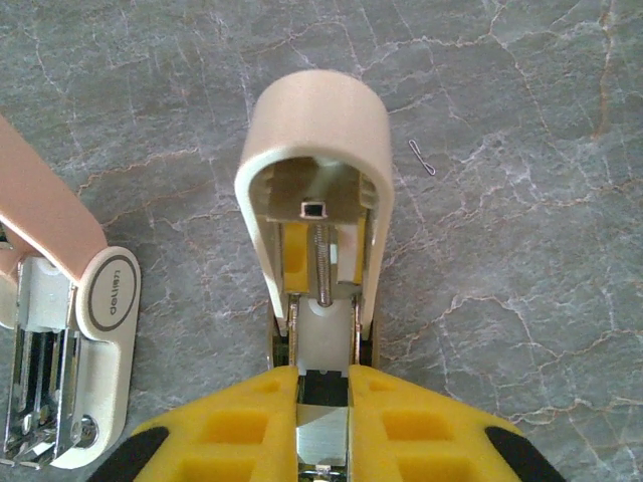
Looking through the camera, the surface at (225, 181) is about 12.1 centimeters away.
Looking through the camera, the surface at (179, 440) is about 6.1 centimeters away.
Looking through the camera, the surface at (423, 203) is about 11.6 centimeters away.
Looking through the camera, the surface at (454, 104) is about 11.6 centimeters away.
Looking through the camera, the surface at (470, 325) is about 11.4 centimeters away.
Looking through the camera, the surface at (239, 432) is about 7.3 centimeters away.
